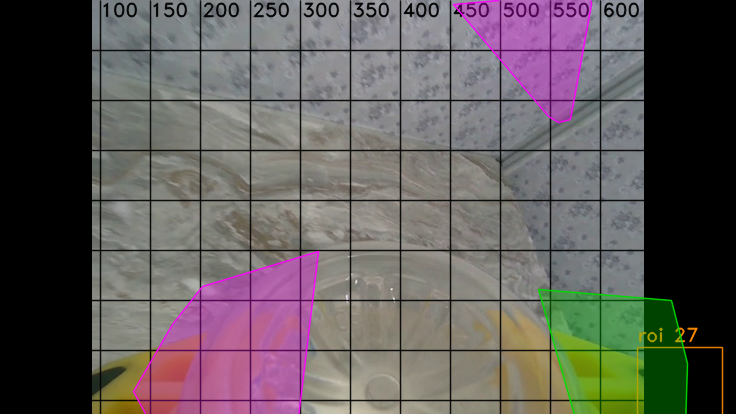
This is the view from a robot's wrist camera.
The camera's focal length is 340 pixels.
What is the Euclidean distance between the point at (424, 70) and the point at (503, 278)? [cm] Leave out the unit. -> 39.8
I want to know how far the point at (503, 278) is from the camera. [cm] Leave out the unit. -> 63.1
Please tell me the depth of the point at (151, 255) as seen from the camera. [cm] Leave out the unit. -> 33.4
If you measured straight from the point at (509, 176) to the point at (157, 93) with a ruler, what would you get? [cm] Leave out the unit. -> 77.0
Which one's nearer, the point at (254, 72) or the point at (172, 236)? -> point at (172, 236)
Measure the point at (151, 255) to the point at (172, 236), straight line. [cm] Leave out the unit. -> 2.8
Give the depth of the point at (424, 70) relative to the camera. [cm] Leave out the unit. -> 52.9
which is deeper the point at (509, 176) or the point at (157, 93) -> point at (509, 176)
